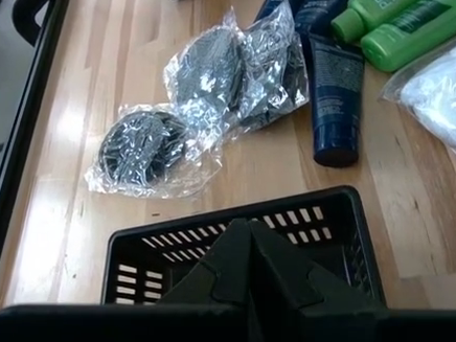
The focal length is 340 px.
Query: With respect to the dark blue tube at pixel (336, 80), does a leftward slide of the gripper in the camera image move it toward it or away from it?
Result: Away from it
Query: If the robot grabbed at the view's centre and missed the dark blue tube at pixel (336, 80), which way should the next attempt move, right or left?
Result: Right
